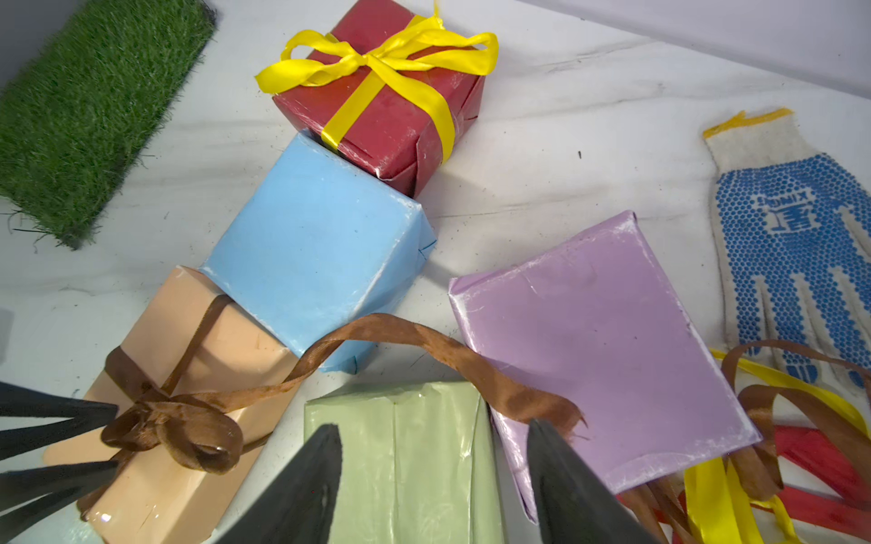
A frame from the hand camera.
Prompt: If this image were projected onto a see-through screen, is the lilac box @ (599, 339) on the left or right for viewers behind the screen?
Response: Left.

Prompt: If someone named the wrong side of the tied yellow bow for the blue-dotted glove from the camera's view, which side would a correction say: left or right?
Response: Right.

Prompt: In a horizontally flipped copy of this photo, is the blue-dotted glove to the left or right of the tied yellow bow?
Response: Left.

